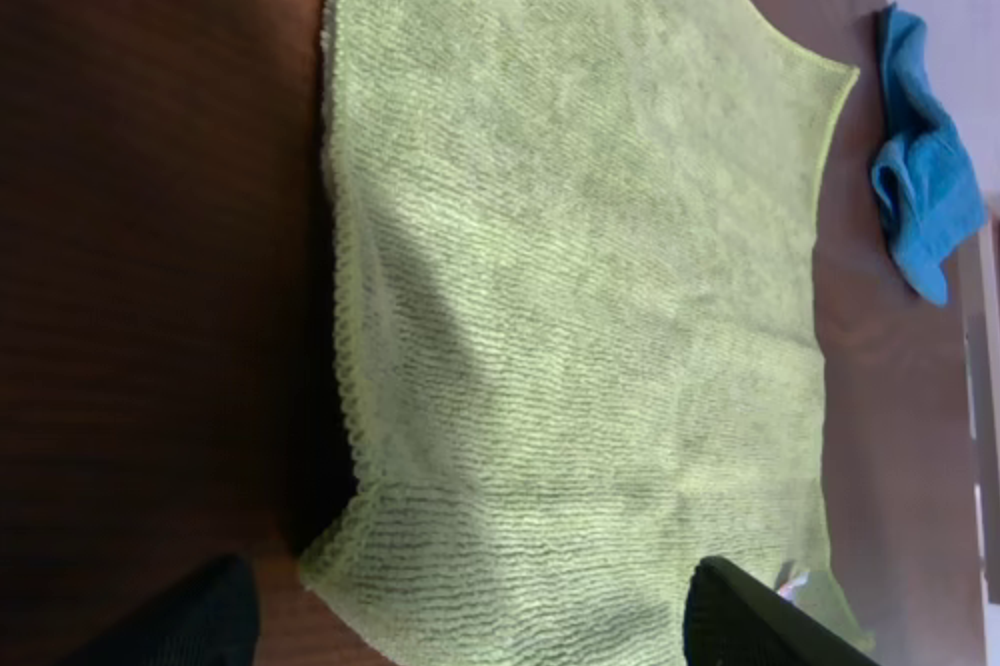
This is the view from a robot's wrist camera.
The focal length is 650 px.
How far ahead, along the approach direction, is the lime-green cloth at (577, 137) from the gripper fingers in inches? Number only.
5.1
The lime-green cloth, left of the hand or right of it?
right
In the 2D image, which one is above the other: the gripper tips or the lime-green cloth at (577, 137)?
the lime-green cloth at (577, 137)
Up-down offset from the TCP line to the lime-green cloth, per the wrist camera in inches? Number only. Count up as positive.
1.8
